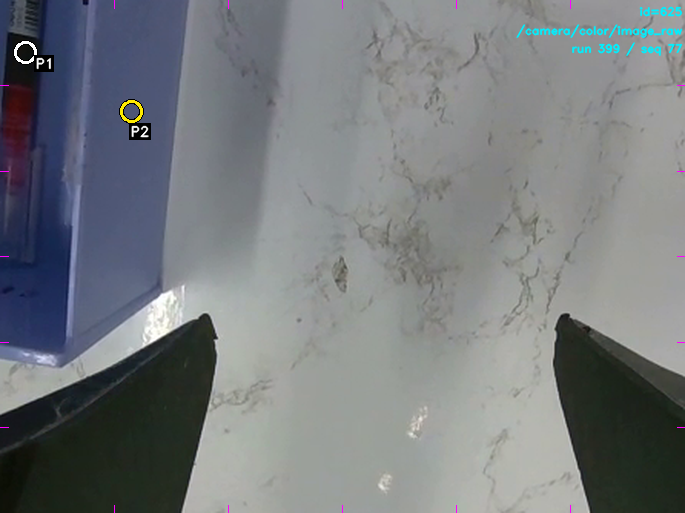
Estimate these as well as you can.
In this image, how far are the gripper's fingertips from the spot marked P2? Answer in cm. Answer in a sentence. The separation between the fingertips and the spot marked P2 measures 10.4 cm.
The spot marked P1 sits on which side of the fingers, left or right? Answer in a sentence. The side of the gripper that the spot marked P1 is on is the left.
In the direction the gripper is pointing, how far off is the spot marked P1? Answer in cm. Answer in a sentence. The along-axis distance from the fingertips to the spot marked P1 works out to 11.1 cm.
